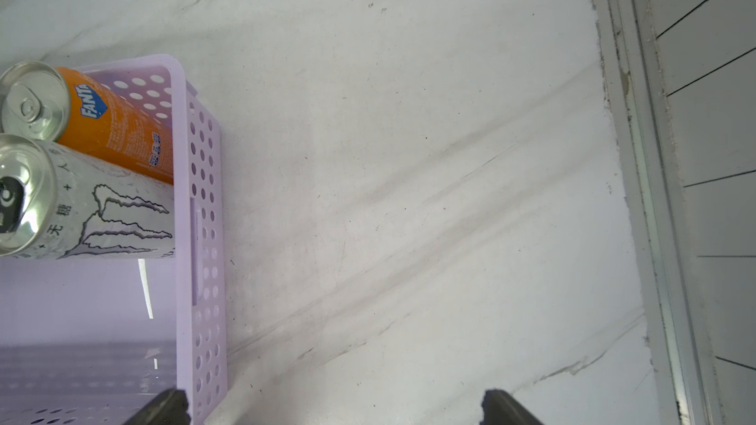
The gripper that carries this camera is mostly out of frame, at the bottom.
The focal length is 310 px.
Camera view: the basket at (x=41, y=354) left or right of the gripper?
left
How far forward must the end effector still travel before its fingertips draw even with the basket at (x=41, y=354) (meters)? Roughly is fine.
about 0.15m
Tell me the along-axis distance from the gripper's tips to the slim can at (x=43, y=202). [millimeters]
about 69mm
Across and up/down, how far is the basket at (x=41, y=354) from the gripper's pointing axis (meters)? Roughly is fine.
left by 0.28m, down by 0.14m
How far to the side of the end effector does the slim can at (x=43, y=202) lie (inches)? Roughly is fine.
left by 5in
